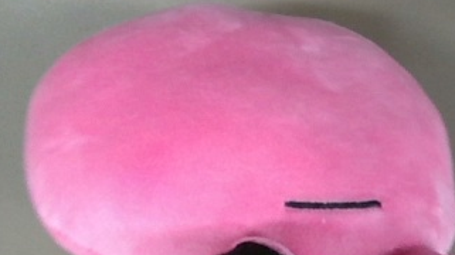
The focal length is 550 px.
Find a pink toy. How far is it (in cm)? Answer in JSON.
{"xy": [241, 165], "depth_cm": 17.9}
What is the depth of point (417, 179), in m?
0.192
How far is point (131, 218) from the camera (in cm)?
17.7
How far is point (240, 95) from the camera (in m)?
0.201
